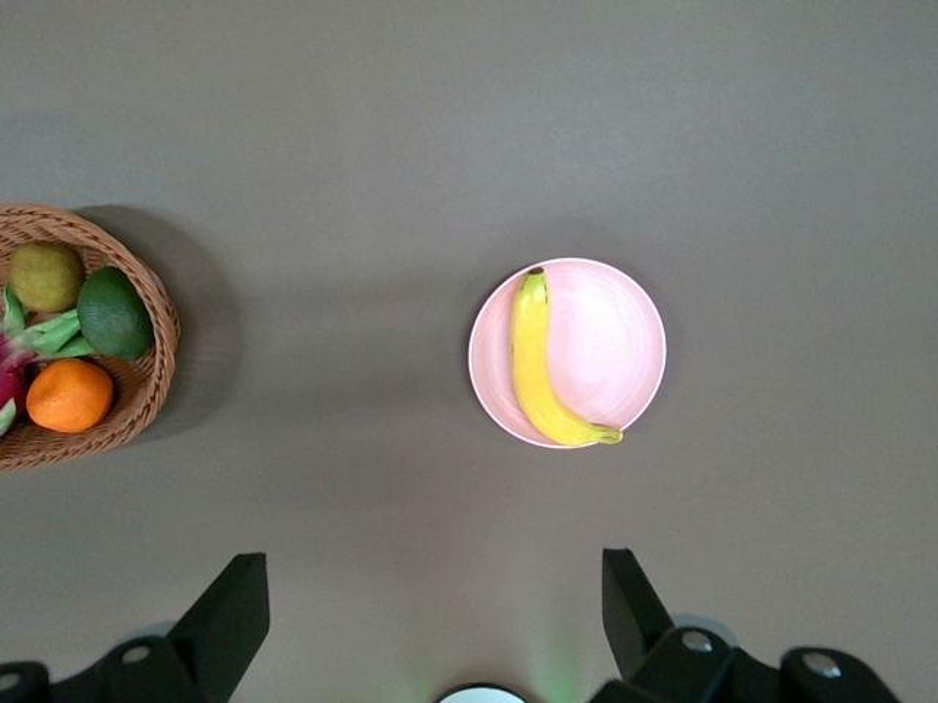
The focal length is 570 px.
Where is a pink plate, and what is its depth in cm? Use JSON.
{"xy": [607, 350], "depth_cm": 58.8}
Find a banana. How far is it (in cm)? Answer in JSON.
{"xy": [548, 413], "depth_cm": 57.4}
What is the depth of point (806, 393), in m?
0.600
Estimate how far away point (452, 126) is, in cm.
53.8
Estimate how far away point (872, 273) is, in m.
0.566
